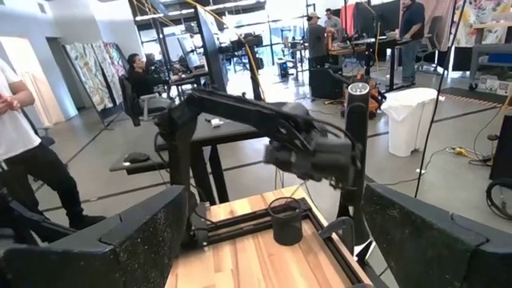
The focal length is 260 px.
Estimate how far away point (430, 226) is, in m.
0.072
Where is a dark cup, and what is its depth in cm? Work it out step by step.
Pixel: (285, 220)
Endpoints: (272, 224), (300, 218)
Apparent size = √((300 - 272)² + (224 - 218)²) = 29 px
Real size ≈ 7.9 cm
Depth = focal length × real size / apparent size = 260 × 7.9 / 29 = 70.8 cm
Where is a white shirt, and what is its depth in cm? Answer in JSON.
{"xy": [20, 139], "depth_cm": 161.5}
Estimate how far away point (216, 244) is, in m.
0.738
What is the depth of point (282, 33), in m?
5.173
